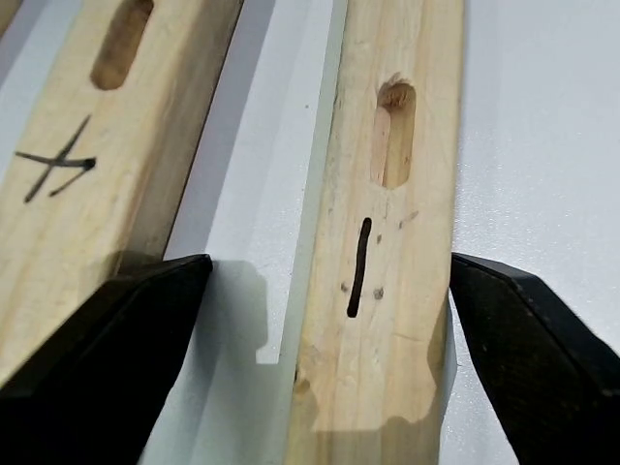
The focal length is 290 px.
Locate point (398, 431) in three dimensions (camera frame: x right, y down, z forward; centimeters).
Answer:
(1.9, 4.4, 7.1)

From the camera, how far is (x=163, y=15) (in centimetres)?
10.1

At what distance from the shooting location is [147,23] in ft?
0.33

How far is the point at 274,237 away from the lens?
0.352ft

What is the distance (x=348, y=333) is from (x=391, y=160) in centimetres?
5.3

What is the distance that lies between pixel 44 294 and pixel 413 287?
0.10 meters

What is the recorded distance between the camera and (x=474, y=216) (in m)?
0.11

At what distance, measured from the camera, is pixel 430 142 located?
3.48 inches

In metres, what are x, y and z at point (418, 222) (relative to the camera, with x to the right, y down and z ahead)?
(0.028, -0.007, 0.083)

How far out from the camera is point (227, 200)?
0.11 metres

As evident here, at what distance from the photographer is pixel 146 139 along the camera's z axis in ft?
0.29

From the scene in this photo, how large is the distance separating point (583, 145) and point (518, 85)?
0.03 meters

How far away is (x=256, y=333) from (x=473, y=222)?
3.41 inches

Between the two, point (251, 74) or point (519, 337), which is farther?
point (251, 74)

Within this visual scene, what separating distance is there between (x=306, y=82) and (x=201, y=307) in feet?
0.32

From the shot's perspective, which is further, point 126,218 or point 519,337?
point 126,218

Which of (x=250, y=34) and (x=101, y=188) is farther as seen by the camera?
(x=250, y=34)

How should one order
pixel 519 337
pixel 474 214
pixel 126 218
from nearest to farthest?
pixel 519 337
pixel 126 218
pixel 474 214

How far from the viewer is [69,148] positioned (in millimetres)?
87

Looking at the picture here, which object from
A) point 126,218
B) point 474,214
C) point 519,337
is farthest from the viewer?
point 474,214

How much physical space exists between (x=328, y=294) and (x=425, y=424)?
0.126ft

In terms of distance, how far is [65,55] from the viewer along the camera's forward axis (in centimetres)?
9.6

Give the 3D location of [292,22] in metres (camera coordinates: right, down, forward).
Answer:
(-0.013, -0.097, 0.128)
